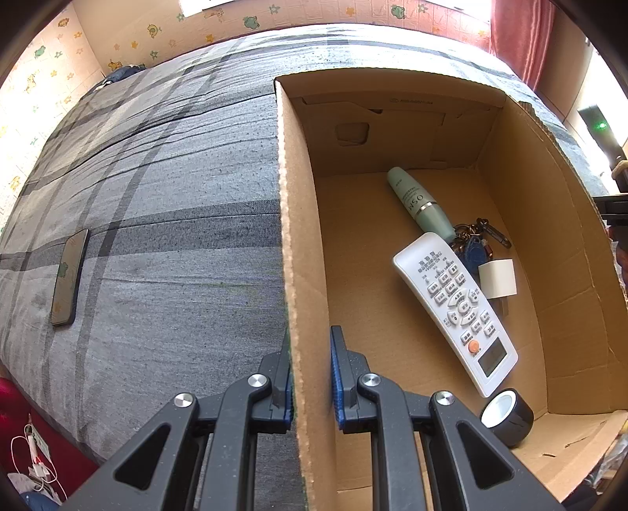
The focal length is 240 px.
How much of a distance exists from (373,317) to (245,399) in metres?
0.127

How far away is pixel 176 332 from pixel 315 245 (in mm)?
151

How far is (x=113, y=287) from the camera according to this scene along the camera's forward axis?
0.679 feet

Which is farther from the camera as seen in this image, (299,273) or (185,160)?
(185,160)

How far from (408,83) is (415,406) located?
21.2cm

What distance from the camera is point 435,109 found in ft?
0.516

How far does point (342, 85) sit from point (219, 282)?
18.9 cm

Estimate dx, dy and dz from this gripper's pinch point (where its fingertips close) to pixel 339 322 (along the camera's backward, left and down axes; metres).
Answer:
(-0.045, -0.022, 0.003)

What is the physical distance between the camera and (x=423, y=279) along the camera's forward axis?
15.7 cm

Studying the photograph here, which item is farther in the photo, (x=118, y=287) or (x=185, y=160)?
(x=185, y=160)

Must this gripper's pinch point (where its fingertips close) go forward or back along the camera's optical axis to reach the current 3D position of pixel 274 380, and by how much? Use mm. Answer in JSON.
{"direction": "back", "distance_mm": 51}

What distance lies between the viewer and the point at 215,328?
181 mm

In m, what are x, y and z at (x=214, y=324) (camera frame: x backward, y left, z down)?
(-0.182, 0.078, 0.043)

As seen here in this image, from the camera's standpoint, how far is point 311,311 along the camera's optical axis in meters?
0.086

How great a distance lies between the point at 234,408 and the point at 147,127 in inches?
21.37

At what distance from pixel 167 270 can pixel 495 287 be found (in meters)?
0.289

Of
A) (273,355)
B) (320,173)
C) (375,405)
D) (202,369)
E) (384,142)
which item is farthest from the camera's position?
(320,173)

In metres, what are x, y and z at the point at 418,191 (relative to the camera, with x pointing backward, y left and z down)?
(-0.188, -0.095, -0.070)

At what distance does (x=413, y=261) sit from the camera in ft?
0.533

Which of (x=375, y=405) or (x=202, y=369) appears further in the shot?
(x=202, y=369)

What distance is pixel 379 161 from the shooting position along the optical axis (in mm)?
218

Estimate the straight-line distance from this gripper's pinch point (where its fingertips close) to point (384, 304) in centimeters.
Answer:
7.4

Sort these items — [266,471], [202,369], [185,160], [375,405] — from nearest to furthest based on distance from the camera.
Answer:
[375,405], [266,471], [202,369], [185,160]

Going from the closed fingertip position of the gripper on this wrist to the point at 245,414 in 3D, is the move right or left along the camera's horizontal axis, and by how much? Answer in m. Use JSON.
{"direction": "left", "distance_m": 0.019}

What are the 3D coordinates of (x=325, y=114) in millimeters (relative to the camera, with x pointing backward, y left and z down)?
(-168, -13, -128)

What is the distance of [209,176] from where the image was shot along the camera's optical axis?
0.256 meters

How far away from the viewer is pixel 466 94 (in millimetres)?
136
